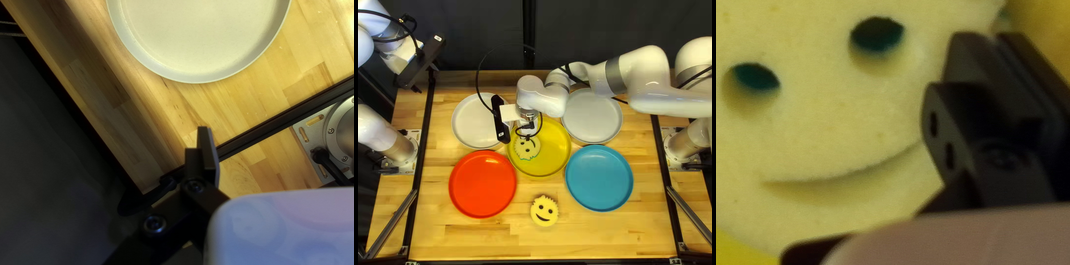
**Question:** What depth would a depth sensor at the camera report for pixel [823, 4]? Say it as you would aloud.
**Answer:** Six inches.

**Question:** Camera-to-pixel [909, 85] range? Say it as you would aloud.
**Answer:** Six inches.

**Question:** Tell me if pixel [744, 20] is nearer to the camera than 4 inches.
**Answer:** No.

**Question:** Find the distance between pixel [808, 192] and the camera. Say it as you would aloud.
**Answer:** Seven inches.

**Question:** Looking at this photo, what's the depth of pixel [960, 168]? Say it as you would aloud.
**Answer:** Five inches.

